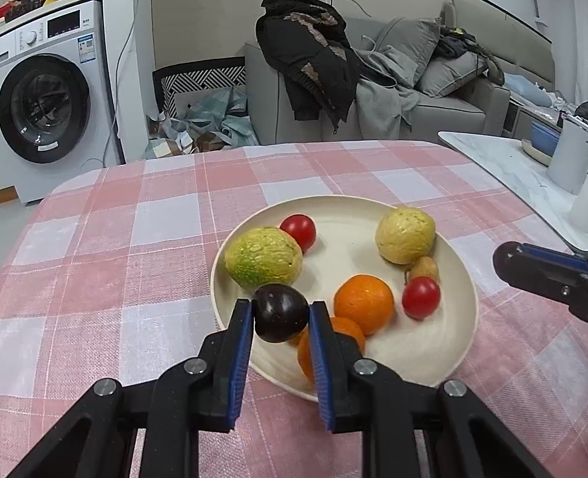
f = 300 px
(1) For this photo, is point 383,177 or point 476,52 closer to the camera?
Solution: point 383,177
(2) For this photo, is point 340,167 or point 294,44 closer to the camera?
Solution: point 340,167
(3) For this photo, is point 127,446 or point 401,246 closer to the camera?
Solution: point 127,446
